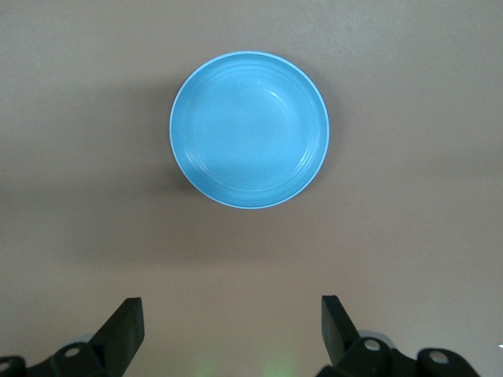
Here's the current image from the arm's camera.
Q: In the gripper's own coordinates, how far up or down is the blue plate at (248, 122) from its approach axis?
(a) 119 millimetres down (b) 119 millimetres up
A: (b)
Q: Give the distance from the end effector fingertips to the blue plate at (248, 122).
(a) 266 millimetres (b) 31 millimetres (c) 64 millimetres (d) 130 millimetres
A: (a)
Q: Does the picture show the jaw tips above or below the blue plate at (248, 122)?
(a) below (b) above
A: (a)
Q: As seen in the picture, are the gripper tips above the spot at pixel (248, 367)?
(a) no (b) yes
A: (b)
